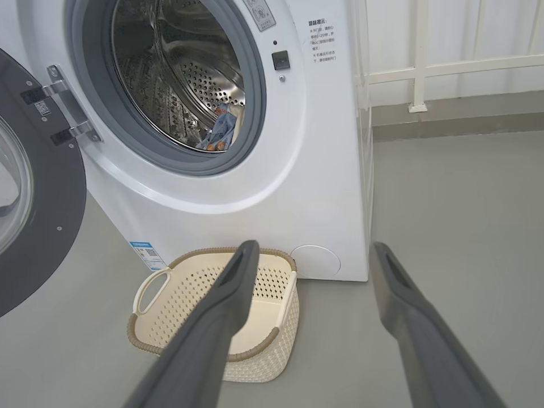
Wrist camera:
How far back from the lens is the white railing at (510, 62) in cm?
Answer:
83.4 centimeters
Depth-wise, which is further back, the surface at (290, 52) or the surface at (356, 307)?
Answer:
the surface at (356, 307)
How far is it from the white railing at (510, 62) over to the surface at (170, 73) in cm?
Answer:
107.1 centimeters
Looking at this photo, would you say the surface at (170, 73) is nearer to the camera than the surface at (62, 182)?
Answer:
no
